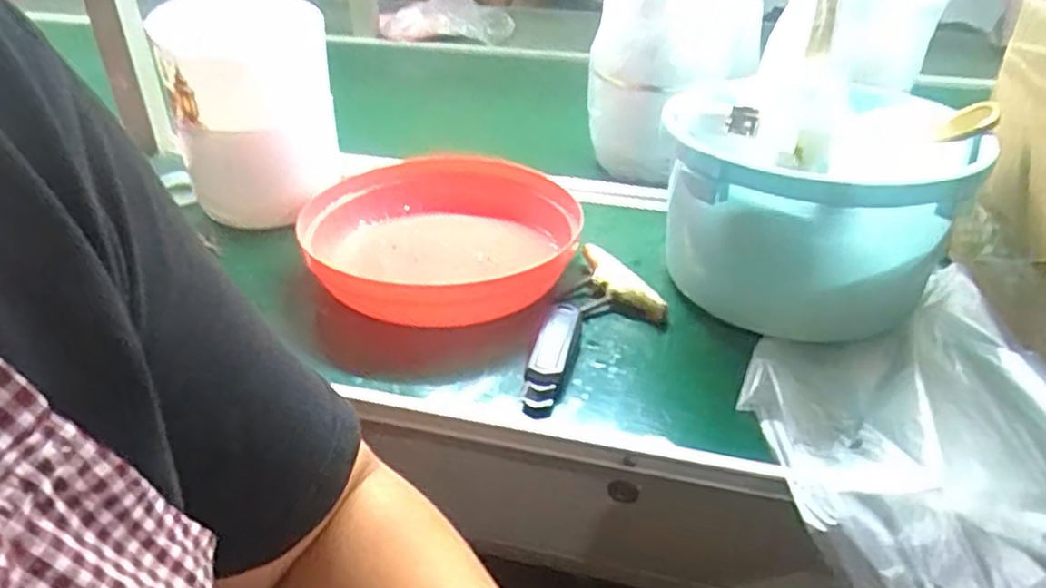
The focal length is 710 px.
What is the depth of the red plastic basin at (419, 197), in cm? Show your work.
Edges: (294, 229), (583, 229)
Actual span parallel to the image plane ≈ 23.1 cm
Span in pixels = 583 - 294 = 289 px
Depth = focal length × actual span / span in pixels = 710 × 23.1 / 289 = 56.8 cm
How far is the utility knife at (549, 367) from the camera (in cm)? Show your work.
Edges: (573, 304), (531, 416)
Actual span parallel to the image plane ≈ 7.8 cm
Span in pixels = √((573 - 531)² + (416 - 304)²) = 120 px
Depth = focal length × actual span / span in pixels = 710 × 7.8 / 120 = 46.1 cm
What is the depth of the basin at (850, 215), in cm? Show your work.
Edges: (672, 167), (993, 167)
Actual span parallel to the image plane ≈ 22.5 cm
Span in pixels = 993 - 672 = 321 px
Depth = focal length × actual span / span in pixels = 710 × 22.5 / 321 = 49.8 cm
